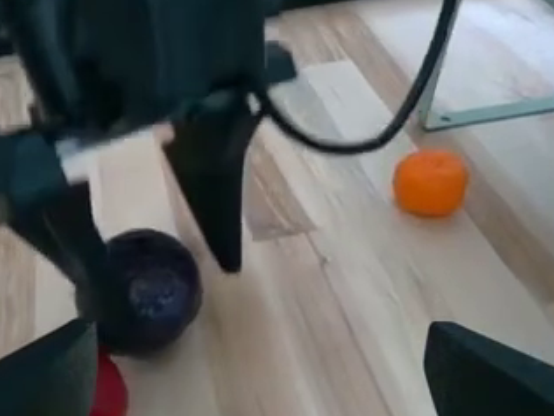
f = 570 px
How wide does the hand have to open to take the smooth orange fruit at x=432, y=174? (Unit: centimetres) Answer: 4.2 centimetres
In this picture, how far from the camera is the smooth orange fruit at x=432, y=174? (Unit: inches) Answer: It's roughly 13.1 inches from the lens.
